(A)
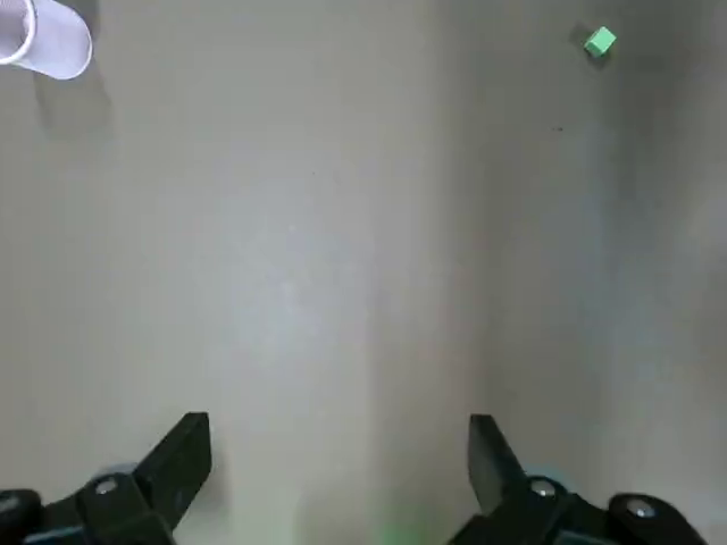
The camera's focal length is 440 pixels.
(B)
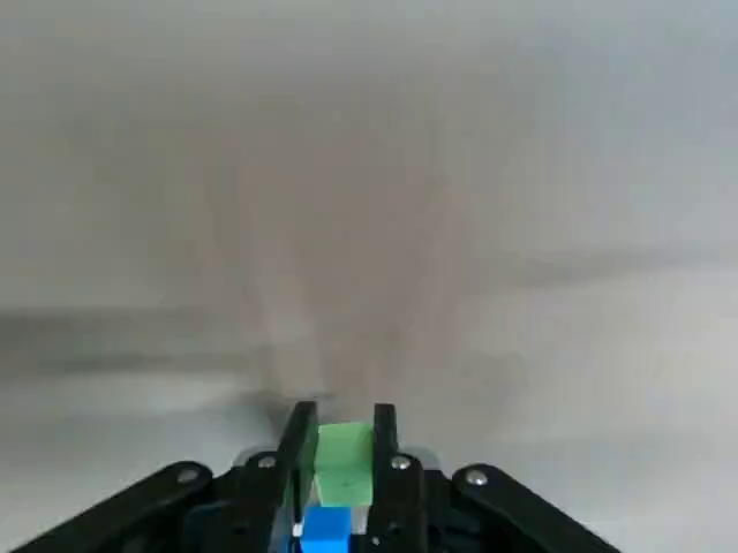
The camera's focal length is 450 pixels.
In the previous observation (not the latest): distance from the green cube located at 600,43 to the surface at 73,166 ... 648 millimetres
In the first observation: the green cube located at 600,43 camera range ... 483 millimetres
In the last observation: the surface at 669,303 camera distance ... 158 millimetres
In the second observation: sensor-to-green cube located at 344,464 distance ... 147 millimetres
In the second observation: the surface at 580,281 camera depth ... 158 millimetres
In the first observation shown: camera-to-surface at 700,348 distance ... 585 millimetres
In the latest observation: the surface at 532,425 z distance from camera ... 178 millimetres
